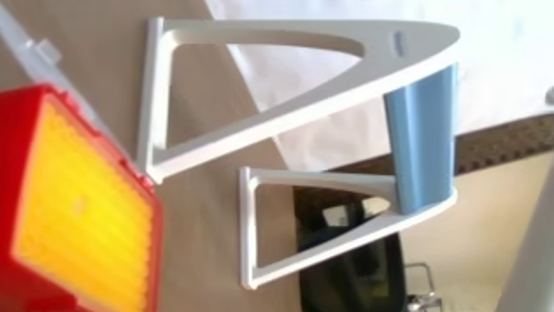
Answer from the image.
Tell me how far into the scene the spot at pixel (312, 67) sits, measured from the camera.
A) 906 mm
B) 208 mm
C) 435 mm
A
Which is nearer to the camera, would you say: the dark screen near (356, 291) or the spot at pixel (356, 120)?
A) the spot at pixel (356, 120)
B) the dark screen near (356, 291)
A
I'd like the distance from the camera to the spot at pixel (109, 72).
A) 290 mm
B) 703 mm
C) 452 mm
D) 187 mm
C
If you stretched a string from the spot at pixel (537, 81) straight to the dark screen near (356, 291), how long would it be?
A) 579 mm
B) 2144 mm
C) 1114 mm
A
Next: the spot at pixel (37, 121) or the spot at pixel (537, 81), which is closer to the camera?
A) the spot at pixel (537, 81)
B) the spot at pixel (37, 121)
B
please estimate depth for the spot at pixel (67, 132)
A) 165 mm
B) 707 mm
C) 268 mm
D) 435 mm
C
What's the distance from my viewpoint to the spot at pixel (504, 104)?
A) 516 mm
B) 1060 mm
B
